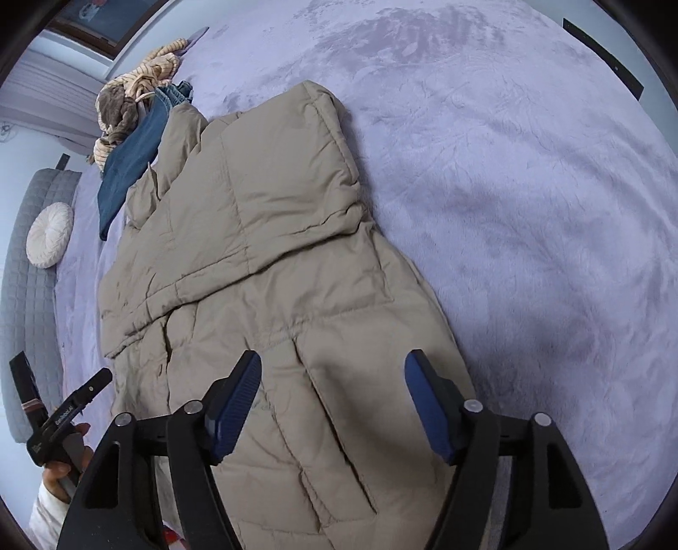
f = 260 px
The distance between the lens and the coat near column 263, row 237 is 193 millimetres.
The estimated distance from the point at column 516, row 434 to the coat near column 263, row 237 is 196 millimetres.
The range from the camera to the point at column 358, row 114 is 206 millimetres.
